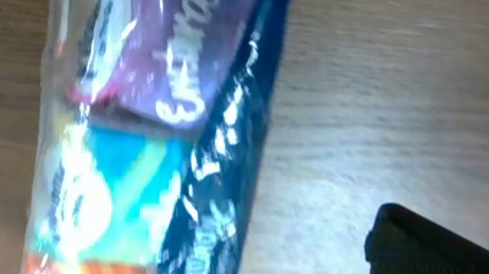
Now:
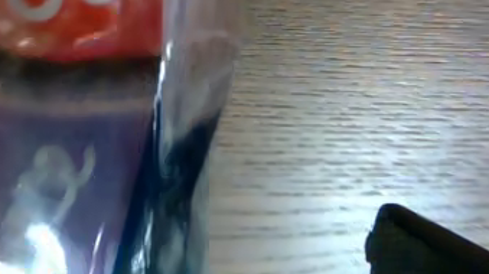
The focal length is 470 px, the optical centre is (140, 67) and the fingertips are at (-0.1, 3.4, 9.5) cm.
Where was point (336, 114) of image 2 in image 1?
[344, 25]
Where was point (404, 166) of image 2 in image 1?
[389, 72]
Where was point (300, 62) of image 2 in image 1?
out of view
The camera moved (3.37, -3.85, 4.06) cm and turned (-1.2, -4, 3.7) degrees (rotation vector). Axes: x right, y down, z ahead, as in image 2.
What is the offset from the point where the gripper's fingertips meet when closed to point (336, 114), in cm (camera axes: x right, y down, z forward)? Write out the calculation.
Same point in image 1: (344, 25)
Lens distortion: small
Corrected for the turn = (344, 25) rotated by (1.2, 4, -3.7) degrees = (381, -1)
Shift in y = -1 - 114 = -115 px
Pixels from centre = -1 - 67 = -68 px
Depth = (focal length * move down - pixels from centre * move ahead) / shift = (470 * (-3.85) - (-68) * 4.06) / (-115) = (-1809.5 - (-276.08)) / (-115) = -1533.42 / (-115) = 13.3 cm
Right of the camera = (x - centre x) * depth / focal length = (336 - 140) * 13.3 / 470 = 5.5 cm
Down from the camera = (y - centre y) * depth / focal length = (114 - 67) * 13.3 / 470 = 1.3 cm
Offset = (right, down, depth) - fingertips = (5.5, 1.3, 13.3) - (-0.1, 3.4, 9.5) = (5.6, -2.1, 3.8) cm
Between the fingers? no
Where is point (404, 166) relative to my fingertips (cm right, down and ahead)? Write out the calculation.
Same point in image 1: (389, 72)
Lens distortion: small
Corrected for the turn = (389, 72) rotated by (1.2, 4, -3.7) degrees = (432, 44)
Shift in y = 44 - 166 = -122 px
Pixels from centre = 44 - 67 = -23 px
Depth = (focal length * move down - pixels from centre * move ahead) / shift = (470 * (-3.85) - (-23) * 4.06) / (-122) = (-1809.5 - (-93.38)) / (-122) = -1716.12 / (-122) = 14.1 cm
Right of the camera = (x - centre x) * depth / focal length = (404 - 140) * 14.1 / 470 = 7.9 cm
Down from the camera = (y - centre y) * depth / focal length = (166 - 67) * 14.1 / 470 = 3.0 cm
Offset = (right, down, depth) - fingertips = (7.9, 3.0, 14.1) - (-0.1, 3.4, 9.5) = (8.0, -0.4, 4.6) cm
Between the fingers? no
